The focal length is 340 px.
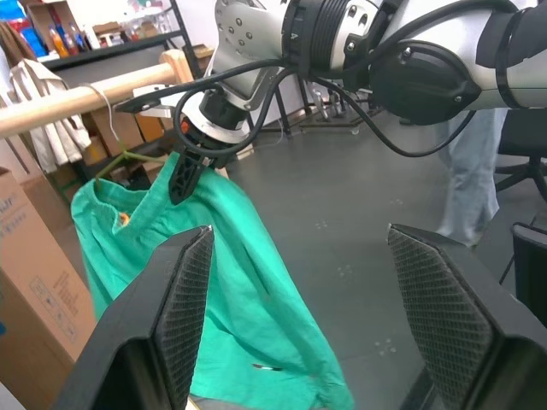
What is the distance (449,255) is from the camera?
0.078 meters

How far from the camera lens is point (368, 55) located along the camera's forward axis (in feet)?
0.776

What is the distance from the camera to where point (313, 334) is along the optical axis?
0.346m

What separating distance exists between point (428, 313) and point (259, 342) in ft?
1.015

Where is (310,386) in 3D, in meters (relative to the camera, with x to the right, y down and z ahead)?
(0.040, 0.195, 0.360)

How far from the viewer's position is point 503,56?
0.659ft

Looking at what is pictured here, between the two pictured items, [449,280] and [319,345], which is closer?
[449,280]

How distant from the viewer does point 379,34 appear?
23.1 cm

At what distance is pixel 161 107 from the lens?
31.4 centimetres

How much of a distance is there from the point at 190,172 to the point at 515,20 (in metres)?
0.282

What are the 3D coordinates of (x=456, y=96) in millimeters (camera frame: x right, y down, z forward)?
(121, -72, 220)

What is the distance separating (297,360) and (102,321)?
13.20 inches

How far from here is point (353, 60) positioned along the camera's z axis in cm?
24.3

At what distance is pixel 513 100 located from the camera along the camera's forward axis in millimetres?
212

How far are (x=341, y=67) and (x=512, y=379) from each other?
232 millimetres

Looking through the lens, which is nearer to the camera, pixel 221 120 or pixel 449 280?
pixel 449 280
